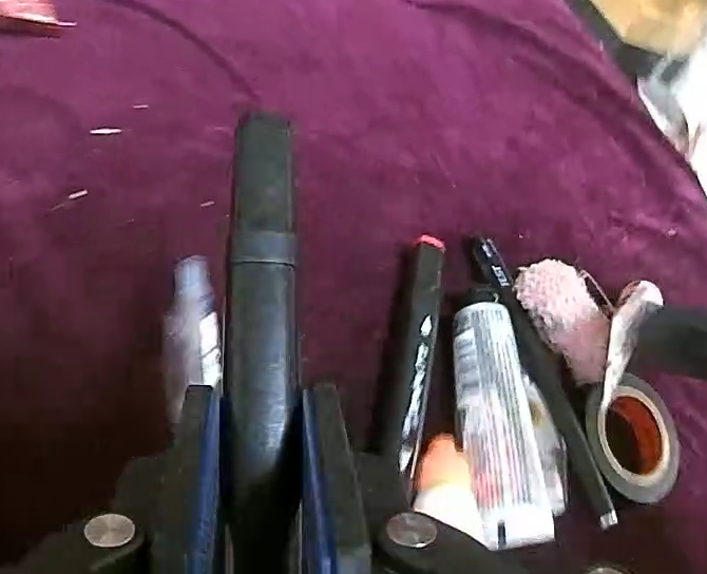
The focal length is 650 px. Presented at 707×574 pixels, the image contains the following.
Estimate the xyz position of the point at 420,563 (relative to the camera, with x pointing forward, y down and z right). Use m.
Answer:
(0.077, 0.035, 0.009)

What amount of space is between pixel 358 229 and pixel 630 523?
18.1 cm

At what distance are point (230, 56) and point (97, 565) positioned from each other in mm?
278

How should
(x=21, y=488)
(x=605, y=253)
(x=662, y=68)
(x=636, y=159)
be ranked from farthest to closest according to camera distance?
(x=662, y=68) > (x=636, y=159) > (x=605, y=253) > (x=21, y=488)

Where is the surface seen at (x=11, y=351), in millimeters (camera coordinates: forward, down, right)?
(189, 23, -110)

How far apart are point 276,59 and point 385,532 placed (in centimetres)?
27.9

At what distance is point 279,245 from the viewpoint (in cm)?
12.8

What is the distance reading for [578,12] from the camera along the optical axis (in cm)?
204.5

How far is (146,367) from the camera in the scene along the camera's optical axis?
20.8cm

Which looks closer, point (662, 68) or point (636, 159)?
point (636, 159)

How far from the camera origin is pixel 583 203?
359 millimetres

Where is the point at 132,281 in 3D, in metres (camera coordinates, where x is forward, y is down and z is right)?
(0.222, -0.002, -0.078)

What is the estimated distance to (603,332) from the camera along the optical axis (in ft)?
0.84

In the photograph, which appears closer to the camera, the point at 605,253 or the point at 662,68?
the point at 605,253

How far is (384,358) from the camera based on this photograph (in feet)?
0.82

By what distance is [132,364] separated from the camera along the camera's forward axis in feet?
0.68

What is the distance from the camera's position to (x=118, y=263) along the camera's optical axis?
22.2 cm

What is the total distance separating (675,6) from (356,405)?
87.54 inches

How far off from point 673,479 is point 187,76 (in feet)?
0.95

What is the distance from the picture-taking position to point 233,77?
0.30 meters

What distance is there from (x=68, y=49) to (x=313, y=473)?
9.88 inches

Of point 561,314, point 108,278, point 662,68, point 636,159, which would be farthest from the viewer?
point 662,68

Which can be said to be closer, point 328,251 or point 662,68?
point 328,251
